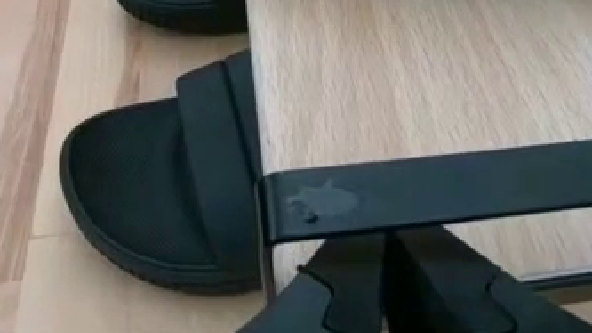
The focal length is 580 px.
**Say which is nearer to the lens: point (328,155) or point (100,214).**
point (328,155)

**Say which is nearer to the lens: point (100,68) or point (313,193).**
point (313,193)

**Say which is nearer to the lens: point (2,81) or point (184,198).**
point (184,198)

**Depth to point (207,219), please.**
around 0.236 metres

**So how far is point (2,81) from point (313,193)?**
around 0.292 metres

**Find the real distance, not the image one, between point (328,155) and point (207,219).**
around 0.111 metres

